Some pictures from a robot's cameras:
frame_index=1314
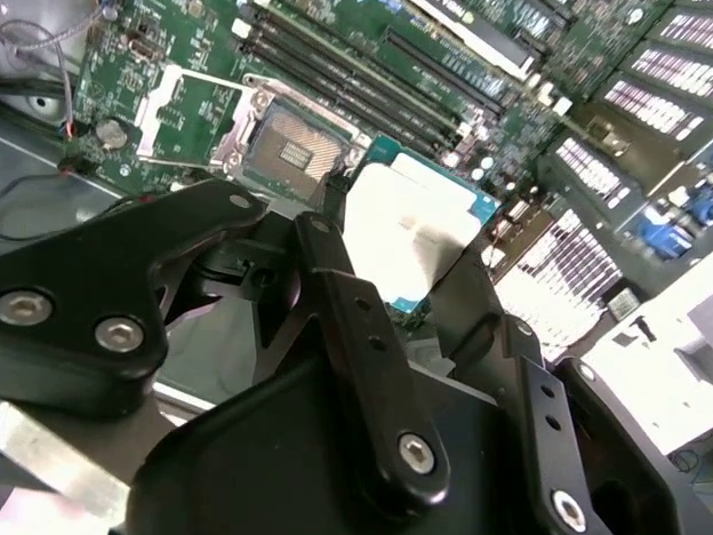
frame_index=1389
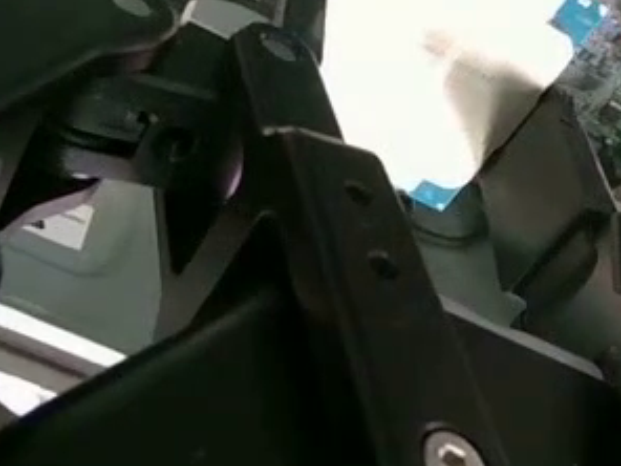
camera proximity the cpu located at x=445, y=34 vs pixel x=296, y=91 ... pixel x=296, y=91
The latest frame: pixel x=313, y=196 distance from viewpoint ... 8.6 cm
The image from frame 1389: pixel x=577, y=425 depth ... 8.7 cm
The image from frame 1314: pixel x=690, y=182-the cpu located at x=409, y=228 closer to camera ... the cpu located at x=409, y=228
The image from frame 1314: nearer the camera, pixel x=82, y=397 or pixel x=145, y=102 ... pixel x=82, y=397
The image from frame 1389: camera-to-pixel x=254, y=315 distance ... 8.0 cm
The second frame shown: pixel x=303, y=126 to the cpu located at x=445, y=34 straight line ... 5.2 cm
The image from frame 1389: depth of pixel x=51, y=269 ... 19.6 cm
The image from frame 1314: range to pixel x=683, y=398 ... 47.0 cm
